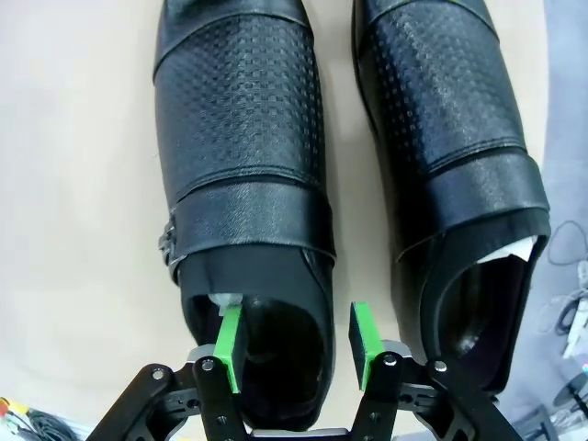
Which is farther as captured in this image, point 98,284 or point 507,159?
point 98,284

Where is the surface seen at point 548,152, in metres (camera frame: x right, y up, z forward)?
(1.027, 0.305, 1.043)

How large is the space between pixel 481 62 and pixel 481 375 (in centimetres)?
16.7

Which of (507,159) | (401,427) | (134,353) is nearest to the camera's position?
(507,159)

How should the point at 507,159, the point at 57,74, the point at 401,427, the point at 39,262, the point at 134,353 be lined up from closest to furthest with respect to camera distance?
the point at 507,159 → the point at 57,74 → the point at 39,262 → the point at 134,353 → the point at 401,427

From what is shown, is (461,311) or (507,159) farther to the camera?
(461,311)

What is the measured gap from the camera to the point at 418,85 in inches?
5.07

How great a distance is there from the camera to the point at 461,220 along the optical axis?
113mm

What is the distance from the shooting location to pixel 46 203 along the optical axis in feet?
0.660

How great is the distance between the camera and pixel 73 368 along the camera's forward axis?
27.2 centimetres

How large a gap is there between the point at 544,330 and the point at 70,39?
2.101m

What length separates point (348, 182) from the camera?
7.83 inches

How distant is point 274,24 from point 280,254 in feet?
0.316

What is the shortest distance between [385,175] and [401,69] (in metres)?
0.059

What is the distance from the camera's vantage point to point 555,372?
1.602 m

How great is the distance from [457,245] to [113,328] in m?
0.263

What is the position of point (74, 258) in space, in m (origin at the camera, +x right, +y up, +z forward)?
(-0.170, -0.024, 0.219)

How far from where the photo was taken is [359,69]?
16.5cm

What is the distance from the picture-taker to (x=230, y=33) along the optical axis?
122mm

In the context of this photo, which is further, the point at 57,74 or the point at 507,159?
the point at 57,74

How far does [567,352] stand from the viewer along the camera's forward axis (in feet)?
4.883

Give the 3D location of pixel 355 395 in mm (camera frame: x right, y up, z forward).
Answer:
(56, -155, 278)

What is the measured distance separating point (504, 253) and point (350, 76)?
124mm
